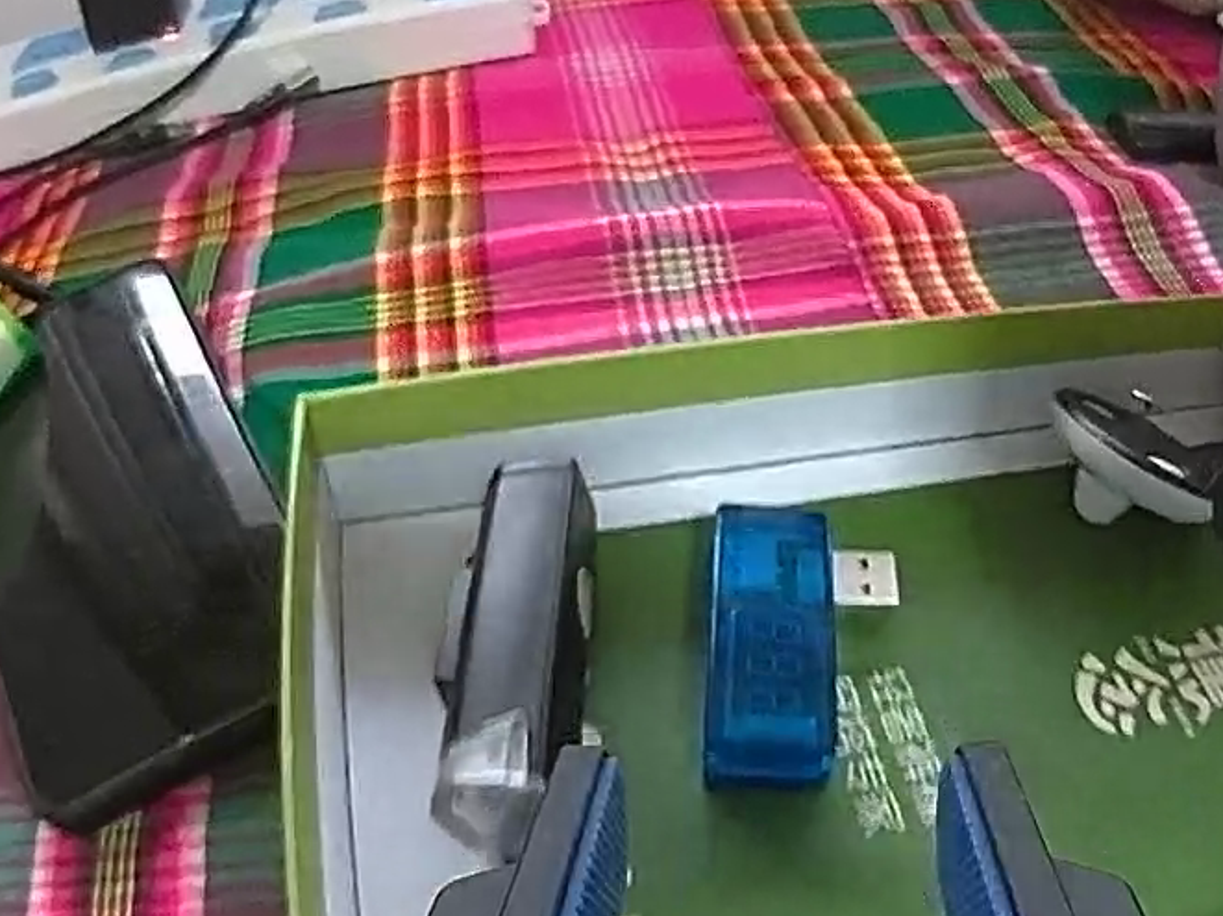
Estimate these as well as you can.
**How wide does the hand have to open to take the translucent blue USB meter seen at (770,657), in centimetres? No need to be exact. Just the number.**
2

